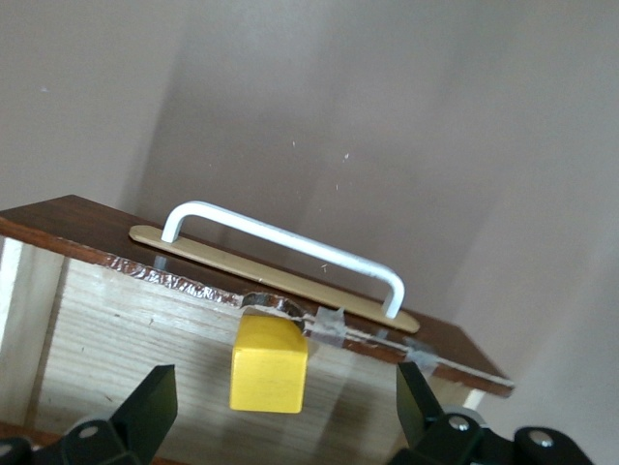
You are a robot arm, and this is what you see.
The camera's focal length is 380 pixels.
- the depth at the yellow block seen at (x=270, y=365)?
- about 23.9 centimeters
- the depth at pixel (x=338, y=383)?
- about 30.4 centimeters
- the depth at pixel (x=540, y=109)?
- about 37.7 centimeters
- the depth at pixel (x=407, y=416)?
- about 13.3 centimeters
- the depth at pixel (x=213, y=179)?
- about 37.6 centimeters
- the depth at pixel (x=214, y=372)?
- about 29.8 centimeters
